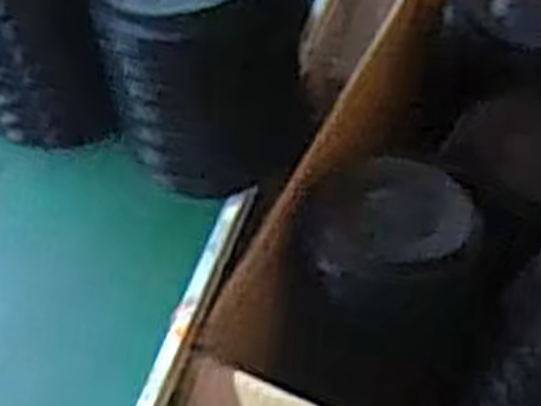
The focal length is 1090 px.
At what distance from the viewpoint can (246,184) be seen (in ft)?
2.42

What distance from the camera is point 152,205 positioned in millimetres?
714

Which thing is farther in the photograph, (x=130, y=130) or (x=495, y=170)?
(x=495, y=170)

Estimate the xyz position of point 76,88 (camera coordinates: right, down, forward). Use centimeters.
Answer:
(-13.3, -7.8, 74.0)

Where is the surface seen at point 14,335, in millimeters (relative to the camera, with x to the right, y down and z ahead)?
(-153, 78, 645)

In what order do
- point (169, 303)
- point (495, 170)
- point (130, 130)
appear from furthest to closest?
1. point (495, 170)
2. point (130, 130)
3. point (169, 303)

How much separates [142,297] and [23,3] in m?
0.21

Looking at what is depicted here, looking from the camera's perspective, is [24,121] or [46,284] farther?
[24,121]

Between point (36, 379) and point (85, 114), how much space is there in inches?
8.14

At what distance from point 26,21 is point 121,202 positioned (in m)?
0.14

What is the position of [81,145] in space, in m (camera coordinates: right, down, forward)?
(-0.134, -0.041, 0.766)

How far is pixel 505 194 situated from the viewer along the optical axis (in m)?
0.78

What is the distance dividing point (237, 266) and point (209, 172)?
0.218ft

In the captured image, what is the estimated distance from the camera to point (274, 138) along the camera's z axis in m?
0.74

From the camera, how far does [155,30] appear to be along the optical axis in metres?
0.66

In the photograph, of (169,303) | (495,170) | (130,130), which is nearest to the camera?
(169,303)

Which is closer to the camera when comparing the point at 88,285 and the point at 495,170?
the point at 88,285

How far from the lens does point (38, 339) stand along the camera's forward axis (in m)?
0.64

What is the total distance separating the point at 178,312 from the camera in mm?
651

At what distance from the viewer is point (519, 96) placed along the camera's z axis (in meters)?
0.83

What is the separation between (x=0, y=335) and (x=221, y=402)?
13.8cm

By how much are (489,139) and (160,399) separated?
335 mm

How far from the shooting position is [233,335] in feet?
2.29
